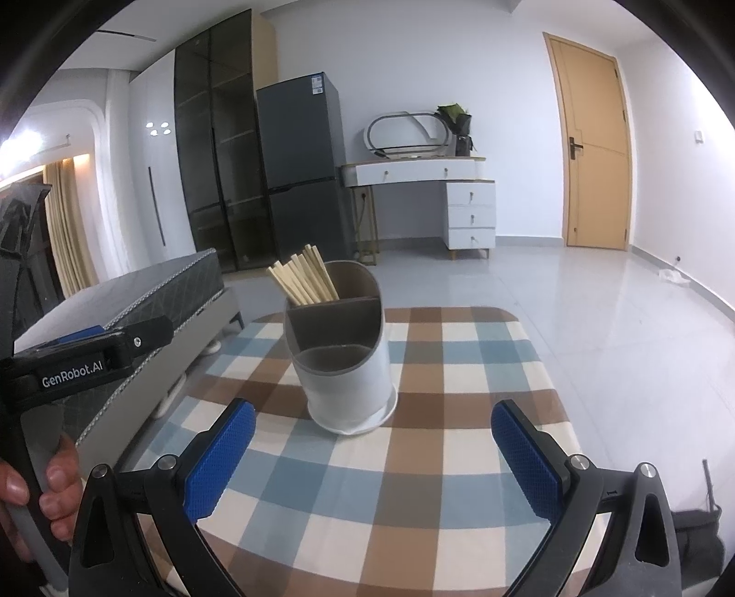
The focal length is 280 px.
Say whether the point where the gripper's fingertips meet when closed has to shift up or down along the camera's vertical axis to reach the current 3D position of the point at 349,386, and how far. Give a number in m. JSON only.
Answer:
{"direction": "down", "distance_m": 0.031}

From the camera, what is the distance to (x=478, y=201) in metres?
1.648

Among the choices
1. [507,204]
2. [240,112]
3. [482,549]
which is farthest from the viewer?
[507,204]

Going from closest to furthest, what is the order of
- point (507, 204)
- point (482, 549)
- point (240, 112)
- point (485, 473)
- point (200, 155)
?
point (482, 549), point (485, 473), point (240, 112), point (200, 155), point (507, 204)

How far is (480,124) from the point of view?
172.6cm

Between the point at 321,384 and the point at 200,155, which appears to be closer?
the point at 321,384

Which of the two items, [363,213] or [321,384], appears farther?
[363,213]

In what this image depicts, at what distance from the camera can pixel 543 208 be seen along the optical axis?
2009 mm

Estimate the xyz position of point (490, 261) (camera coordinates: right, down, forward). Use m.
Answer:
(0.814, -0.405, 1.846)

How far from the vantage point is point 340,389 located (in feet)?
0.899

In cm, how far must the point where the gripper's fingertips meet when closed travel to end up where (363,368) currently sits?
14.2

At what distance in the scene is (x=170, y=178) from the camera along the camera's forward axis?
1.675 m

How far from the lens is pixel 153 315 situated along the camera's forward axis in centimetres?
71.5

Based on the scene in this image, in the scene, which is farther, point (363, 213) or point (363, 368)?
point (363, 213)

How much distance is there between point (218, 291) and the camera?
3.642 feet

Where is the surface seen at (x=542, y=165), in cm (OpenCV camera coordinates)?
(141.1, -129.6, 181.6)

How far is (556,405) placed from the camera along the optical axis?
0.305 m

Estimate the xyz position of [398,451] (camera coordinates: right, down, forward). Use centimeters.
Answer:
(2.6, 14.7, 29.1)

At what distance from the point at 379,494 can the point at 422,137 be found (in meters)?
2.239

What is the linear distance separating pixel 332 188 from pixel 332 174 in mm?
93

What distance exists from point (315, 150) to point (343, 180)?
0.978 ft

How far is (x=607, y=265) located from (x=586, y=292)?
2.524ft

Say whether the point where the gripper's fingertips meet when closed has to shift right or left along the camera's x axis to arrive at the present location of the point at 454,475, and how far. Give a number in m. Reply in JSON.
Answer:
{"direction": "right", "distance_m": 0.081}

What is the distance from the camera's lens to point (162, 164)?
1610 millimetres

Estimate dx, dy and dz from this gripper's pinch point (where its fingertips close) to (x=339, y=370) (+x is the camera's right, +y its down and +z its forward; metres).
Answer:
(-0.035, 0.013, 0.137)

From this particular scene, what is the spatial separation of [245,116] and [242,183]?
1.685ft

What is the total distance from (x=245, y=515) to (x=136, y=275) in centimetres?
136.7
